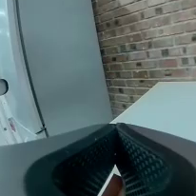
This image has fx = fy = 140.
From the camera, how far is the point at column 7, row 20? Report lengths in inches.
approx. 20.0 in

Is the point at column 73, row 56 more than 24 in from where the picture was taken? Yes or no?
yes

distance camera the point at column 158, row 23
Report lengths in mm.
approx. 644 mm

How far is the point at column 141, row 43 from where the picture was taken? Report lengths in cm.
approx. 76.6 cm

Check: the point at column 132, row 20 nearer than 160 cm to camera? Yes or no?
yes

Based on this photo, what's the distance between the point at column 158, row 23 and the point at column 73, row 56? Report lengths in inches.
approx. 20.0 in

